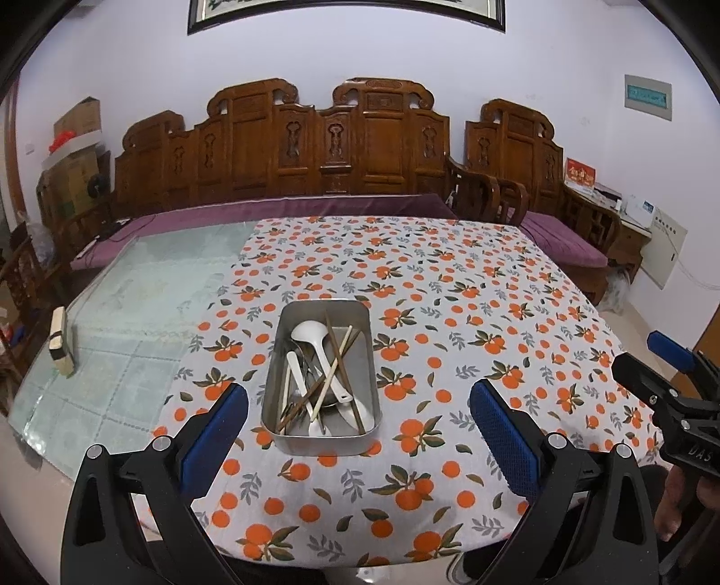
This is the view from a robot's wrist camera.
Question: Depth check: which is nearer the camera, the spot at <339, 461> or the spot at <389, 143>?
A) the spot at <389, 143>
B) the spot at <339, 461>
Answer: B

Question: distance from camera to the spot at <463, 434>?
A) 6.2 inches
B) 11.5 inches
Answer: B

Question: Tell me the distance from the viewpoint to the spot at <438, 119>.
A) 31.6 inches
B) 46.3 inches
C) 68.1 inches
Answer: B

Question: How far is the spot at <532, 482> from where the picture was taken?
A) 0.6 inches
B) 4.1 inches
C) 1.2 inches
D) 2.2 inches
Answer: D

